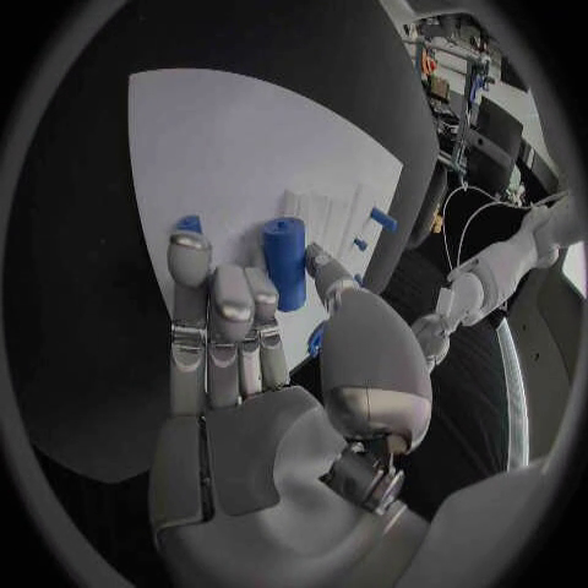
Give the depth of the blue cylinder at (284, 262) relative to the camera. I need it in centimeters. Digits only.
12.7

I need the actual distance from the blue cylinder at (284, 262) to the ribbed white block at (324, 212), not the on-screen one. I need it in centimeters. Digits only.
8.0

How far is it from the spot at pixel (156, 185) over to the spot at pixel (177, 170)? I need it in centimeters. Digits only.
1.4

